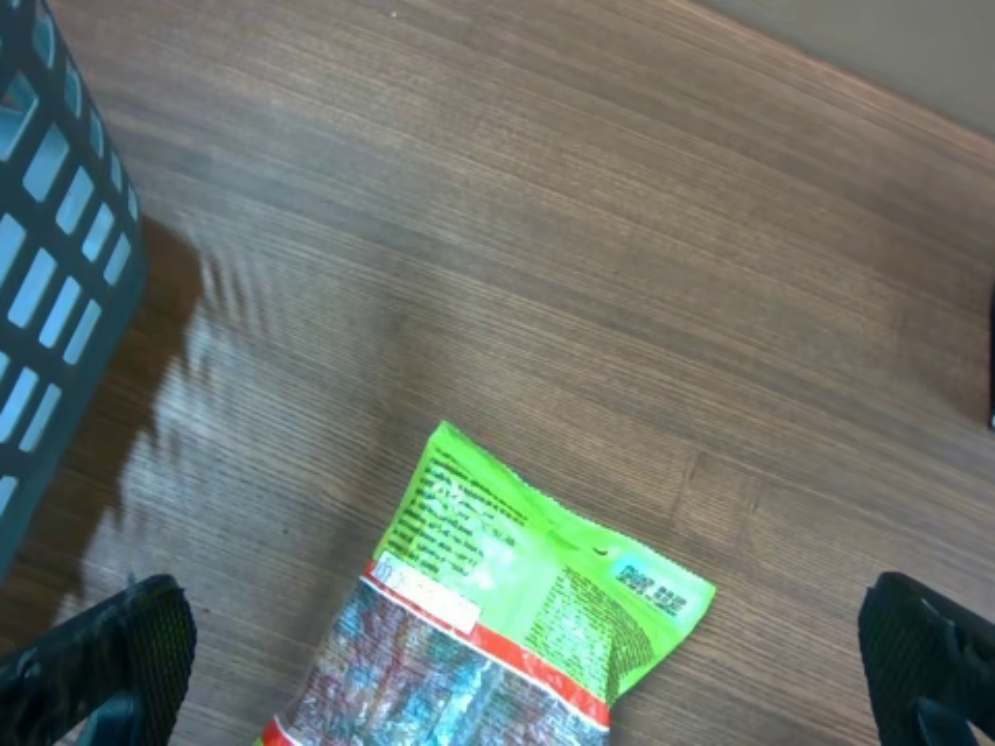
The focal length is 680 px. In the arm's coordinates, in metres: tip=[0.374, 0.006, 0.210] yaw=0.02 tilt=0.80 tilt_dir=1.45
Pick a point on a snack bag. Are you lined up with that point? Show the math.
Snack bag: pixel (517, 610)
Spot straight below the gripper: (458, 608)
Error right in the image ≈ 0.023 m
Error up in the image ≈ 0.000 m
Image right, in the arm's axes = (cos(yaw), sin(yaw)) = (cos(0.02), sin(0.02)) = (1.000, 0.020)
Image up, in the arm's axes = (-sin(yaw), cos(yaw)) = (-0.020, 1.000)
Move = error right · image right + error up · image up = 0.023 · (1.000, 0.020) + 0.000 · (-0.020, 1.000) = (0.023, 0.000) m
New position = tip + move = (0.374, 0.006) + (0.023, 0.000) = (0.397, 0.006) m
Distance to move = √(0.023² + 0.000²) = 0.023 m
Lined up (within 0.02 m)? 0.023 ≥ 0.02, so no
